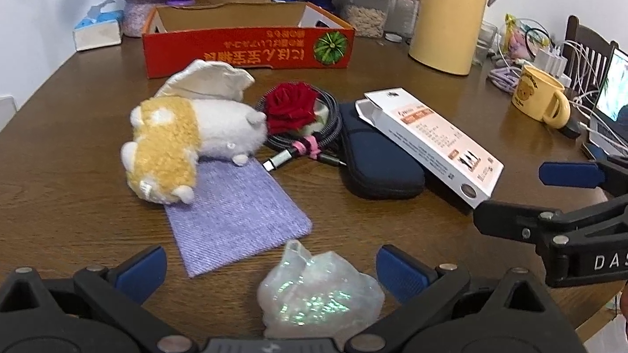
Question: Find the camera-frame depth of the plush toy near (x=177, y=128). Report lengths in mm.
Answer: Approx. 250 mm

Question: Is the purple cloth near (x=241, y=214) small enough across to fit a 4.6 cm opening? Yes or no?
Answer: No

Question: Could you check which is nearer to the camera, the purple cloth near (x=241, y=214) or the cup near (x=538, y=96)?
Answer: The purple cloth

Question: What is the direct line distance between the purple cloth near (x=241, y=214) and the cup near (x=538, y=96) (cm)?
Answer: Approx. 54.8 cm

